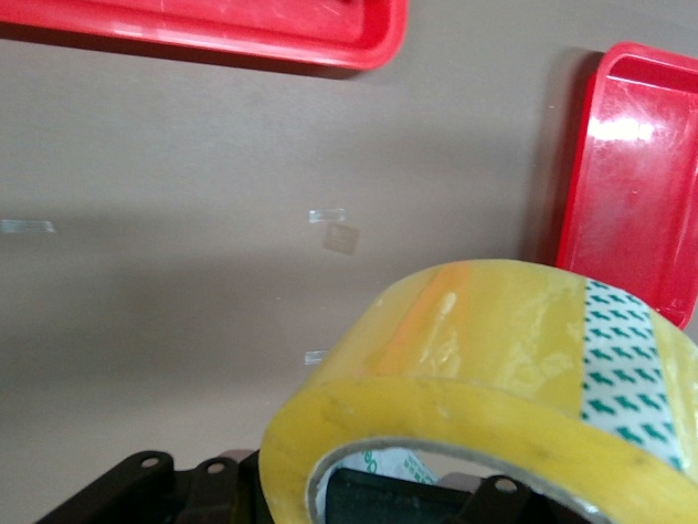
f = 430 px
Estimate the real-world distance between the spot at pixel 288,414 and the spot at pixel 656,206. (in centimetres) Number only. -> 59.2
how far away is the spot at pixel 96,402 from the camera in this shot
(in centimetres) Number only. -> 33.0
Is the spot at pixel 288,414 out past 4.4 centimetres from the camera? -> Yes
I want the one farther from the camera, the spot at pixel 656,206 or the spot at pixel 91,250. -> spot at pixel 656,206
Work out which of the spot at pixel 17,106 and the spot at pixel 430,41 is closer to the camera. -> spot at pixel 17,106
